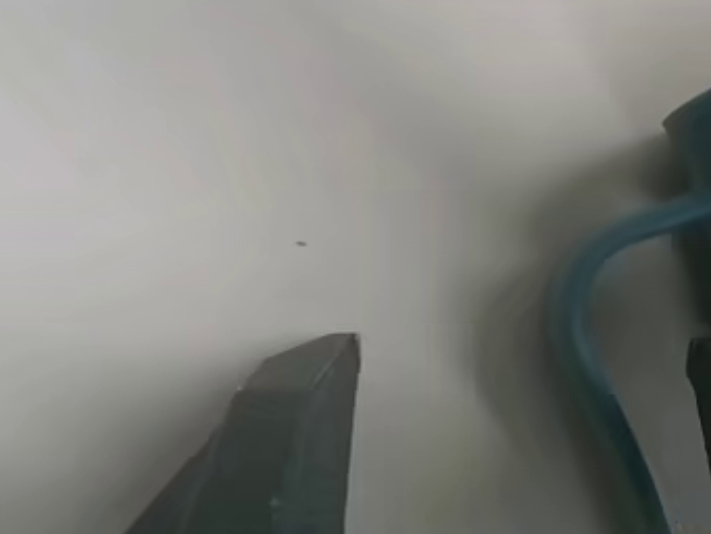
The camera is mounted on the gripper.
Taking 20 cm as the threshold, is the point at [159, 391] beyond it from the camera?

Nope

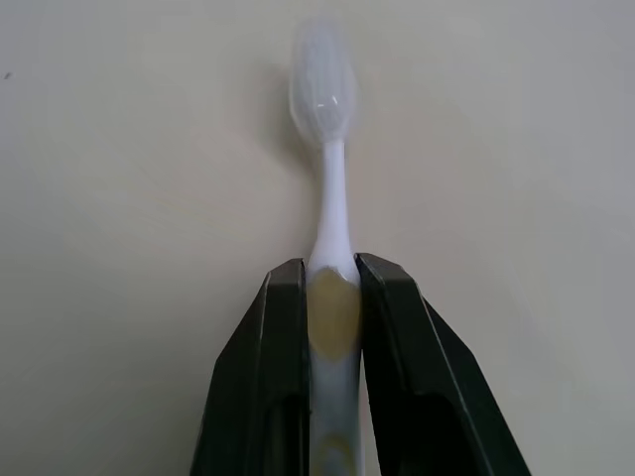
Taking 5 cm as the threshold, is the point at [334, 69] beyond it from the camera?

Yep

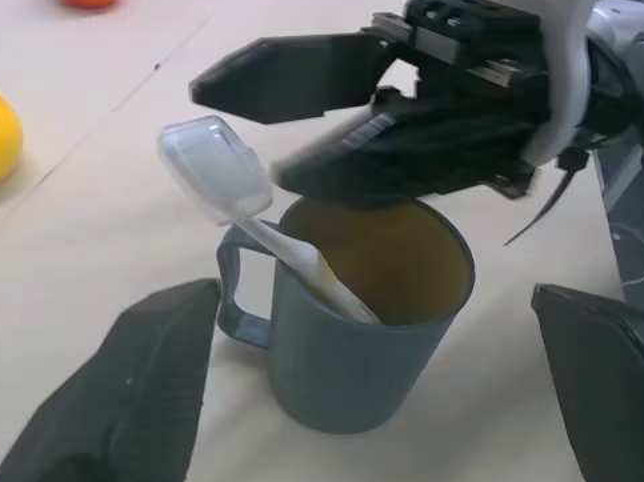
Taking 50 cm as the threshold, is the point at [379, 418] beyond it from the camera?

Nope

